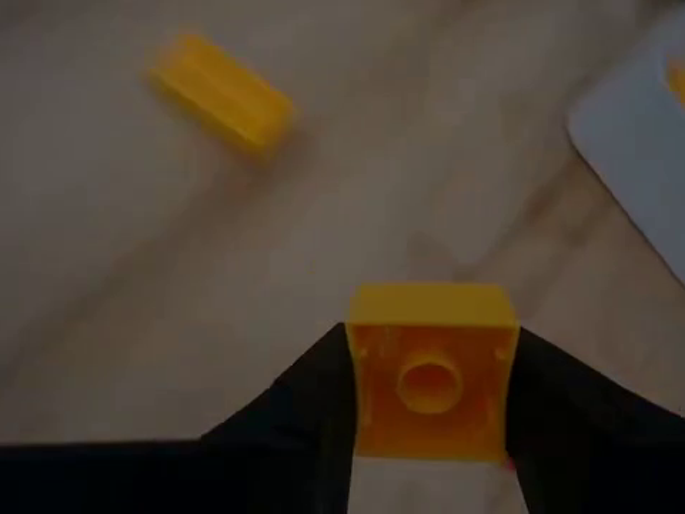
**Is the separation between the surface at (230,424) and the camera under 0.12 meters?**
yes

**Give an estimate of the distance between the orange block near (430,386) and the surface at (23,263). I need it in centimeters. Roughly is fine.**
Roughly 21 centimeters in a straight line.

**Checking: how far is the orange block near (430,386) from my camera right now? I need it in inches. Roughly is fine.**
The orange block near (430,386) sits about 3 inches away.

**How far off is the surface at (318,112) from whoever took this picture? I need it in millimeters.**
Maybe 268 millimeters.

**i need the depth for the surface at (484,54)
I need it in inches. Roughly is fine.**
Somewhere near 12 inches.

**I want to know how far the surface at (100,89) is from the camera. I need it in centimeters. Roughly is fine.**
Roughly 24 centimeters from the viewpoint.

